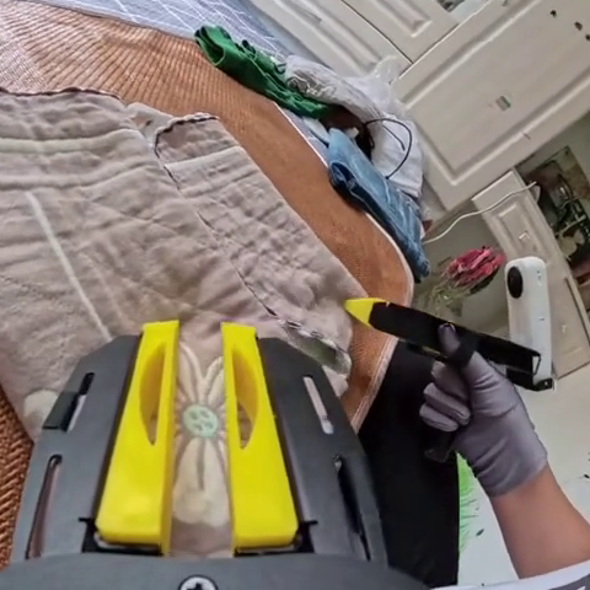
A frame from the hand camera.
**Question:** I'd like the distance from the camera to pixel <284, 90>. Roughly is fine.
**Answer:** 44 inches

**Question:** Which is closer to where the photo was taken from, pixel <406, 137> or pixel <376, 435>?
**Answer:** pixel <376, 435>

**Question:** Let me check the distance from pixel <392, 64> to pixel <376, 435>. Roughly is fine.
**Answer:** 75 inches

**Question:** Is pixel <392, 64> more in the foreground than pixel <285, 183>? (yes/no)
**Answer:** no

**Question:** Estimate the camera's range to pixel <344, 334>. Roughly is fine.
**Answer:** 17 inches

